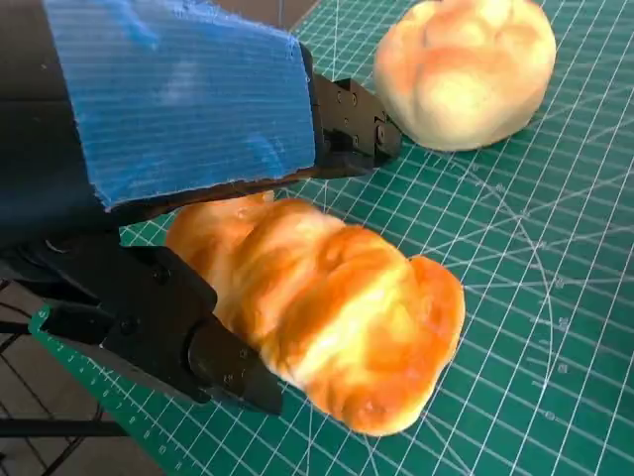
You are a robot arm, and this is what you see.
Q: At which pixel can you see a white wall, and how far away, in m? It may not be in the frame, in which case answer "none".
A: none
Q: Give the depth of the longer twisted roll located at (328, 307) relative to the camera. Answer in m. It may not be in the frame, in which case answer "none".
A: 0.123 metres
Q: Straight-line distance, the spot at pixel (236, 245) to the spot at pixel (440, 443) in m?
A: 0.096 metres
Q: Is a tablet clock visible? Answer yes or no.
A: no
Q: How far is it from the spot at pixel (464, 202) over to the spot at pixel (467, 70) in m?
A: 0.054 metres
